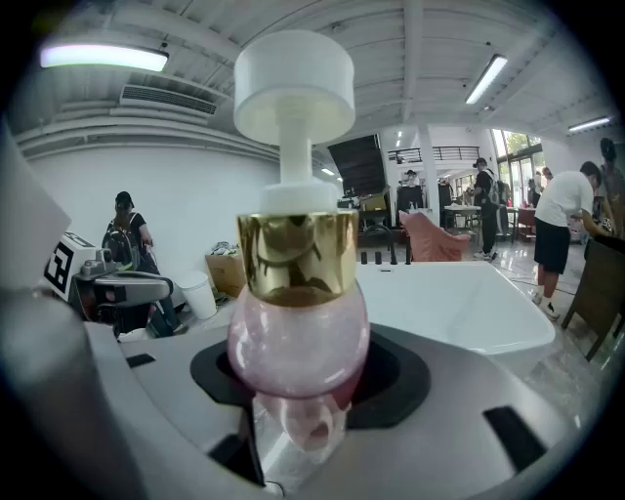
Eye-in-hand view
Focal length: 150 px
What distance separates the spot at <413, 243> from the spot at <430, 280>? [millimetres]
863 millimetres

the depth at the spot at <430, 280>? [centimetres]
78.6 centimetres

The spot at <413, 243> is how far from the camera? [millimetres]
1503 millimetres

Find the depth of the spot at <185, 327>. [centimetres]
132.9 centimetres

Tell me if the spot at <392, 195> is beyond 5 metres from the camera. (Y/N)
N

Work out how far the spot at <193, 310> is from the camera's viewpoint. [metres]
1.428 metres

